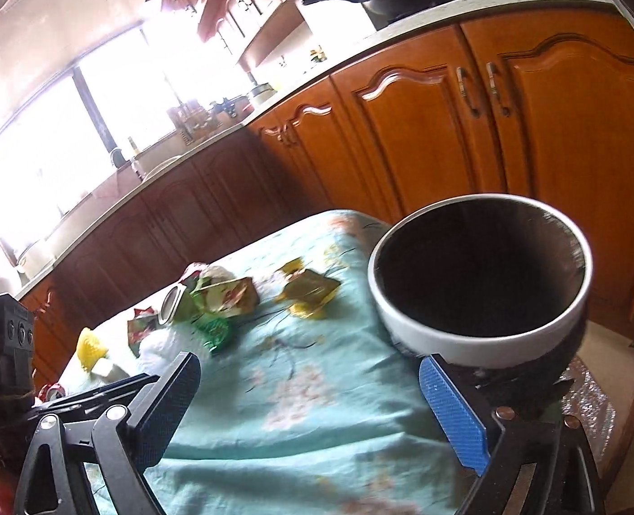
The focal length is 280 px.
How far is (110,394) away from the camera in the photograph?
0.513 feet

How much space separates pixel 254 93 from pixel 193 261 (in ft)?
3.607

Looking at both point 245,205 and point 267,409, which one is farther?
point 245,205

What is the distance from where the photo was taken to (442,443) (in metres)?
0.137

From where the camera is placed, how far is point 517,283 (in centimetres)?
25.7

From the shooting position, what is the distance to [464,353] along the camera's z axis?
14.6cm

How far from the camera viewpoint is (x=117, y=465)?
3.9 cm

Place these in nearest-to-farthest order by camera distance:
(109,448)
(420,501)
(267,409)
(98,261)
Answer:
(109,448)
(420,501)
(267,409)
(98,261)

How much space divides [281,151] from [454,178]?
2.967ft

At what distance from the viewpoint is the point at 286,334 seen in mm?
261

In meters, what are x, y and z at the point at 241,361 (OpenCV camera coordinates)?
(-0.076, 0.104, 0.260)

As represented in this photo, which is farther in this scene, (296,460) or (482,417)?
(296,460)

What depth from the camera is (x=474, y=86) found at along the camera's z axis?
0.411 meters

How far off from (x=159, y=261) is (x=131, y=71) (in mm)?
1621

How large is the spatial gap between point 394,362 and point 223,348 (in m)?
0.189

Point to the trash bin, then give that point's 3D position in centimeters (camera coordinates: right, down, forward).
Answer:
[478,345], at (9.6, 5.0, 13.8)

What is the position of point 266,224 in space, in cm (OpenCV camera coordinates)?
(-30.6, -20.4, 166.3)

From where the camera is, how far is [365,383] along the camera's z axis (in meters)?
0.182
